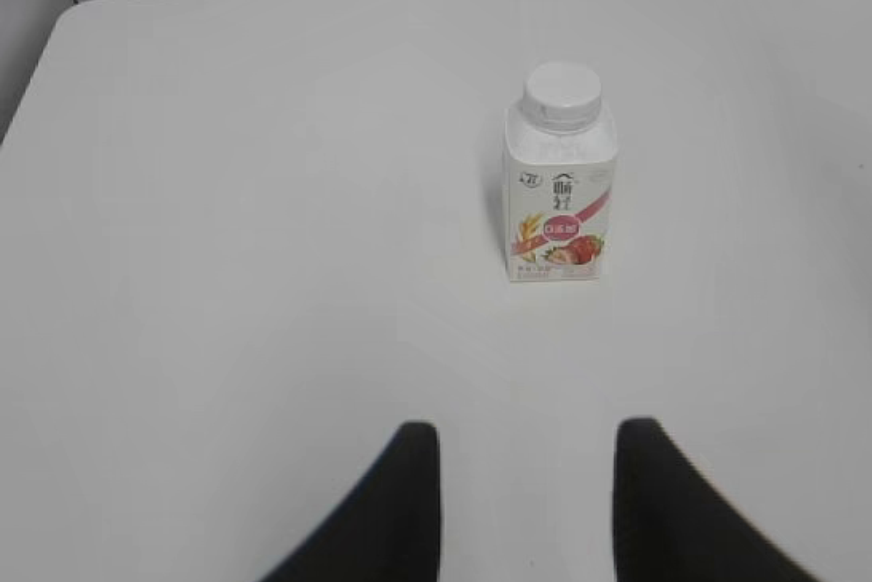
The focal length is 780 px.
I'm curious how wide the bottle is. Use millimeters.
54 millimetres
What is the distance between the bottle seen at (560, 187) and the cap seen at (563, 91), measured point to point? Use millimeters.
48 millimetres
